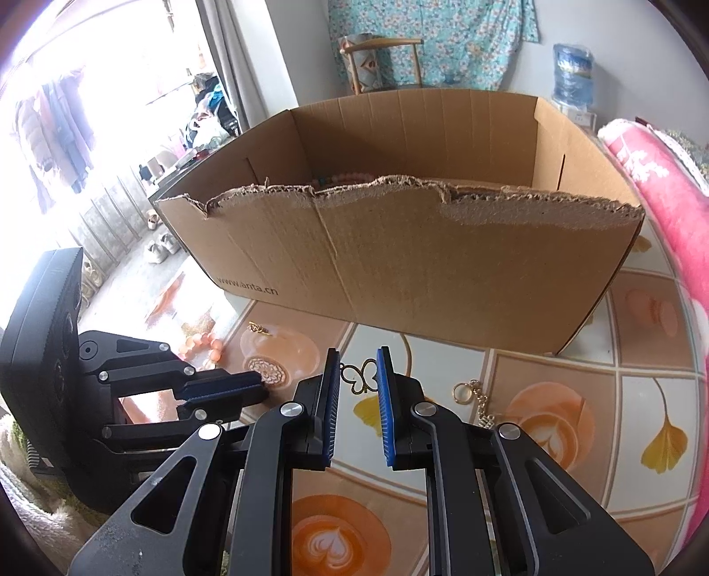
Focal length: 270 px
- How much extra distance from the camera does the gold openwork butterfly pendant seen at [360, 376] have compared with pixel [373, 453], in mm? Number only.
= 33
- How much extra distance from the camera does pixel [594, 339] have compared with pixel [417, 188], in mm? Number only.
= 46
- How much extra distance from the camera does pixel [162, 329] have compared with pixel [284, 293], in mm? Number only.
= 37
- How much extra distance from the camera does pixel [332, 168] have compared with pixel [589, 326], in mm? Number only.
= 194
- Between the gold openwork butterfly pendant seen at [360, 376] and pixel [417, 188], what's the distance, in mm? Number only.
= 118
